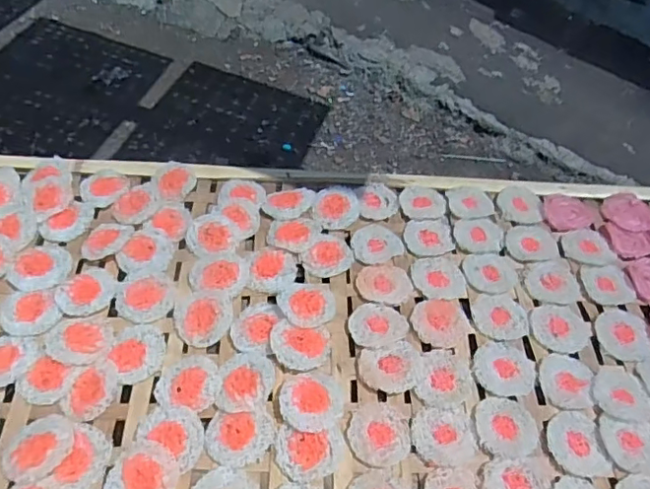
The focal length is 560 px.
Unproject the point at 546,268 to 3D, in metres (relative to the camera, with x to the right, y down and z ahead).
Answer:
(0.276, 0.030, 0.696)

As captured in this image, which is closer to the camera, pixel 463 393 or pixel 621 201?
pixel 463 393

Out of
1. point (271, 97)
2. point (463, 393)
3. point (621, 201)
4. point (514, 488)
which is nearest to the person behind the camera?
point (514, 488)

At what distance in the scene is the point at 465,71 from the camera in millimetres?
1976

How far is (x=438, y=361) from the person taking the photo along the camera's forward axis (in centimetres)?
61.4

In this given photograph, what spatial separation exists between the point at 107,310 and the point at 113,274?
4.7 centimetres

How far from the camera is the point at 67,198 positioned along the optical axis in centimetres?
71.2

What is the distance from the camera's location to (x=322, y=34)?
2.02 meters

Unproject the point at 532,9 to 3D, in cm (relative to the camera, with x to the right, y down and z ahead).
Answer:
(79.6, -90.2, 214.4)

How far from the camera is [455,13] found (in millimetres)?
2100

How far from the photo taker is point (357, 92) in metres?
1.98

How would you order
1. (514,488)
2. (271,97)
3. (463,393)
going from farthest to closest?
(271,97) → (463,393) → (514,488)

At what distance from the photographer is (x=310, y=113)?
6.242 ft

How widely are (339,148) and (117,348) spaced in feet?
4.43

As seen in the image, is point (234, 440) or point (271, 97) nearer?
point (234, 440)

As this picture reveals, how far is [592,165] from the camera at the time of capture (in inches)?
70.22

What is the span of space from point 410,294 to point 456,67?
1531 millimetres

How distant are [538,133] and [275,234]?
146.8cm

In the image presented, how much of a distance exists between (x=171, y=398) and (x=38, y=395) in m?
0.13

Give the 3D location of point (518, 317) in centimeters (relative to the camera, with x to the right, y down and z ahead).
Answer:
(22.6, 8.6, 65.3)

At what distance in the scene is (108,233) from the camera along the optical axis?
0.68 metres

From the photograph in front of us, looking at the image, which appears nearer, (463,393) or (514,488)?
(514,488)

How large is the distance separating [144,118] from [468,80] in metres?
1.11
